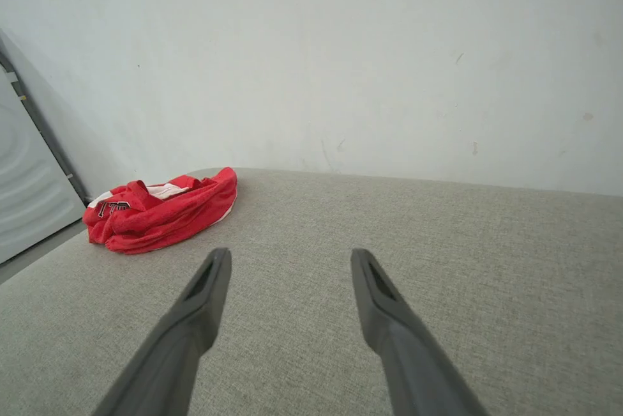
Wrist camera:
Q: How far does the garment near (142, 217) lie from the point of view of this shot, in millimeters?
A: 340 mm.
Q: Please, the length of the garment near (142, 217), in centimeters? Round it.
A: 19 cm.
